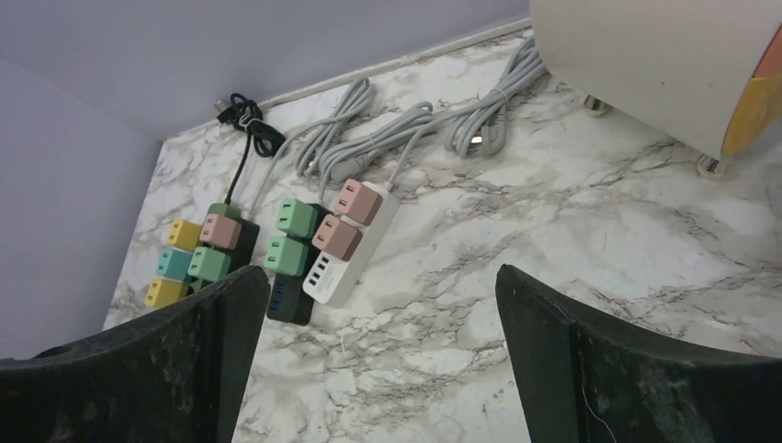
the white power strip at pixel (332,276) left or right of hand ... left
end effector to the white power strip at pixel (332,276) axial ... 180 mm
